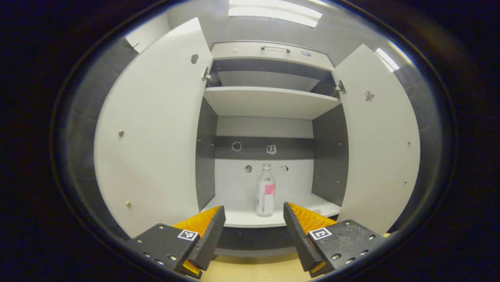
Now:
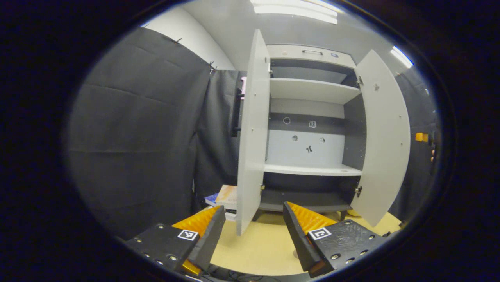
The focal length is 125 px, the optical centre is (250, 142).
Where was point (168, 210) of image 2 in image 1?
out of view
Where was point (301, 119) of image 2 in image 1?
[257, 144]
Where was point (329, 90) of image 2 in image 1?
[296, 102]
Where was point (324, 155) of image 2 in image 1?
[287, 188]
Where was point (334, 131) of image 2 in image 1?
[300, 155]
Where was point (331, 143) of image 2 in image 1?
[296, 171]
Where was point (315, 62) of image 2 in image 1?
[278, 63]
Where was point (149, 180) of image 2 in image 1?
out of view
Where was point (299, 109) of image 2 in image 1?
[253, 129]
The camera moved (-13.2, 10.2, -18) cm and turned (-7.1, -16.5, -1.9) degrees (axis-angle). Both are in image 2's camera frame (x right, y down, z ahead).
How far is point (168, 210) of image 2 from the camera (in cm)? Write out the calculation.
Match in image 1: out of view, so can't triangulate
Estimated depth ≈ 69.3 cm
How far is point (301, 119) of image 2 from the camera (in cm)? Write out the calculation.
Match in image 1: (257, 144)
Lens distortion: too large to triangulate
Estimated depth ≈ 74.2 cm
